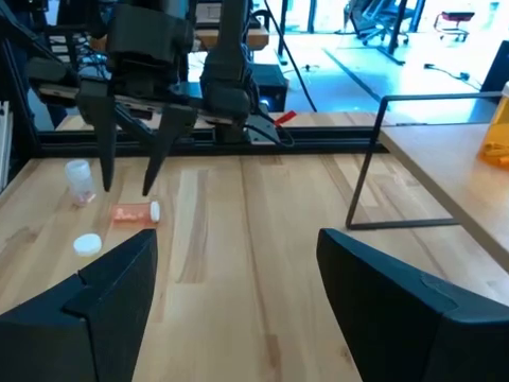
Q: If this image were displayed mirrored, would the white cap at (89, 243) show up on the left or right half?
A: Right.
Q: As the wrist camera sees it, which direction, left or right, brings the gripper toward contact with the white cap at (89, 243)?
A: Left.
